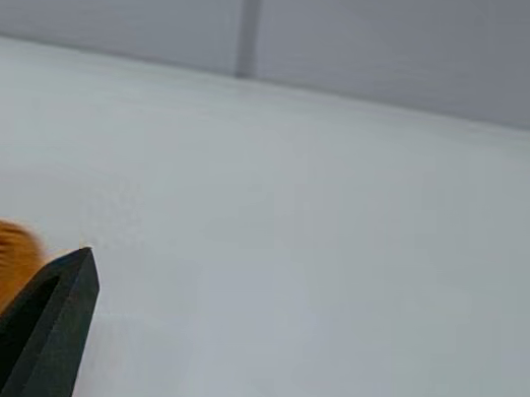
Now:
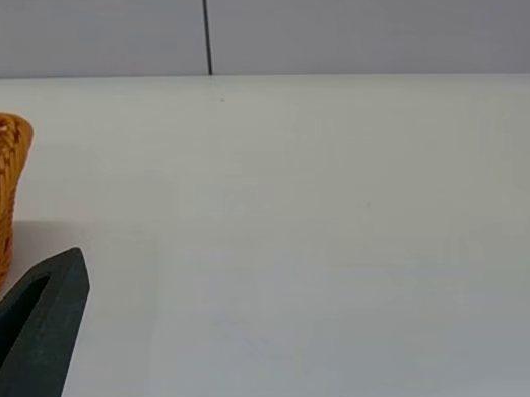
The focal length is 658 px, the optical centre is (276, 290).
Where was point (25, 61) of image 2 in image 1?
[24, 34]
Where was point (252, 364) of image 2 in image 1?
out of view
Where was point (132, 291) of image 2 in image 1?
out of view
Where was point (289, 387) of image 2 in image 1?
out of view
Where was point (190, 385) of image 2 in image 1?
out of view
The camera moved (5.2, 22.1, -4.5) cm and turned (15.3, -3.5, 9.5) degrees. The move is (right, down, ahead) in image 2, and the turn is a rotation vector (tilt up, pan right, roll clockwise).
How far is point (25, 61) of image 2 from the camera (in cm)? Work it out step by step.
In image 1: (24, 34)
Lens distortion: small
With the camera's turn undone = (24, 34) rotated by (-15.3, 3.5, -9.5) degrees = (60, 261)
Shift in y = 261 - 61 = 200 px
Pixels from centre = 261 - 290 = -29 px
Depth = (focal length · move down - pixels from centre · move ahead) / shift = (658 · 22.1 - (-29) · (-4.5)) / 200 = (14541.8 - 130.5) / 200 = 14411.3 / 200 = 72.1 cm
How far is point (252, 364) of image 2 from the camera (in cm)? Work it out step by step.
In image 1: out of view, so can't triangulate
Depth ≈ 38.5 cm
